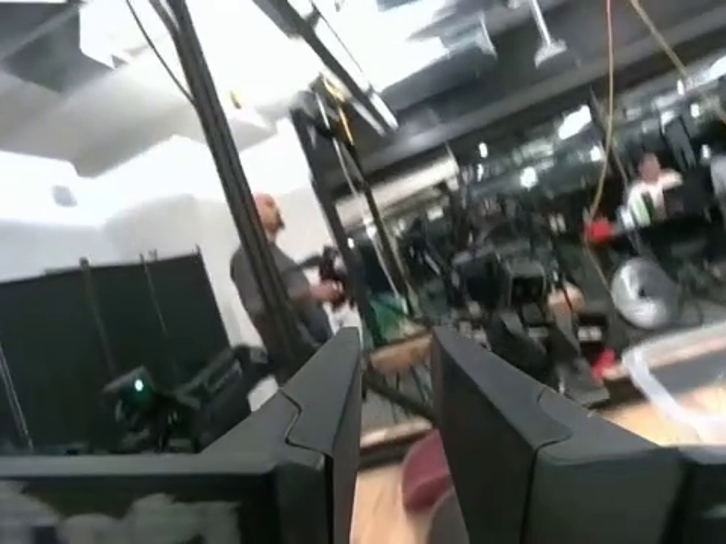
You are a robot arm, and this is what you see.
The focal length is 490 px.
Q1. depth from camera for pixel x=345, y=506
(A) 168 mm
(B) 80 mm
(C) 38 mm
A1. (B) 80 mm

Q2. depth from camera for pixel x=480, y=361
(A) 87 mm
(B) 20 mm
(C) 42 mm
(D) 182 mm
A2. (A) 87 mm

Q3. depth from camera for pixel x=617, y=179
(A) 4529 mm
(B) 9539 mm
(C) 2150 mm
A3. (A) 4529 mm

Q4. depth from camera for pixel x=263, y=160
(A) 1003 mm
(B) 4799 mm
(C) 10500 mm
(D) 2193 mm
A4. (B) 4799 mm

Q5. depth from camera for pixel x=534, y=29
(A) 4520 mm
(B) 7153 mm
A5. (A) 4520 mm

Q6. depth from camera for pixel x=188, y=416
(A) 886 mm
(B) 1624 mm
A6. (A) 886 mm

